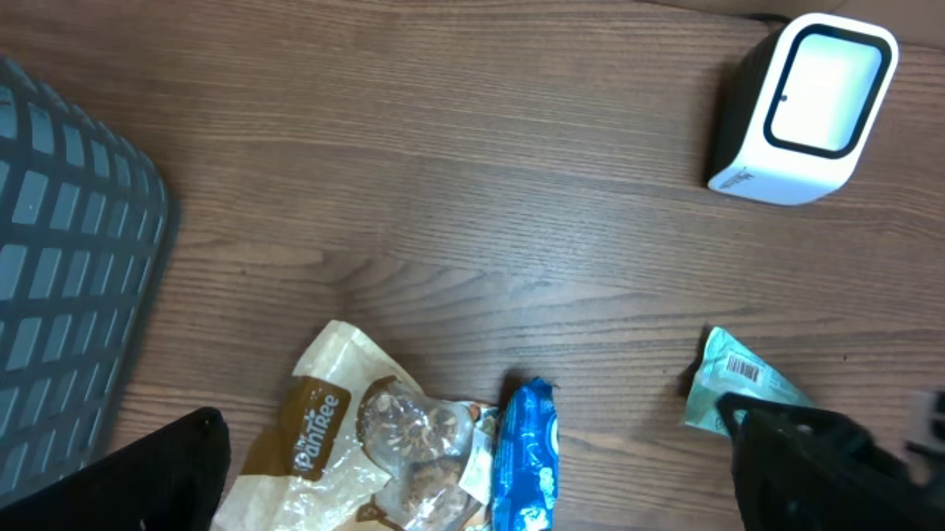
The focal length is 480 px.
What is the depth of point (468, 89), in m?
0.407
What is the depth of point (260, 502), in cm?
33.2
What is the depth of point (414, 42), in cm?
40.7
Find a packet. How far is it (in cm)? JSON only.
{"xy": [369, 462], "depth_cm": 34.9}
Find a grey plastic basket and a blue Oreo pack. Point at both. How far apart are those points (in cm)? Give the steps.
Grey plastic basket: pixel (86, 201), depth ≈ 26.8 cm
Blue Oreo pack: pixel (526, 455), depth ≈ 35.0 cm
Offset in the image plane ≈ 31.1 cm
Depth offset = 35.0 - 26.8 = 8.2 cm
Distance = √(offset in the image plane² + depth offset²) = √(31.1² + 8.2²) = 32.2 cm
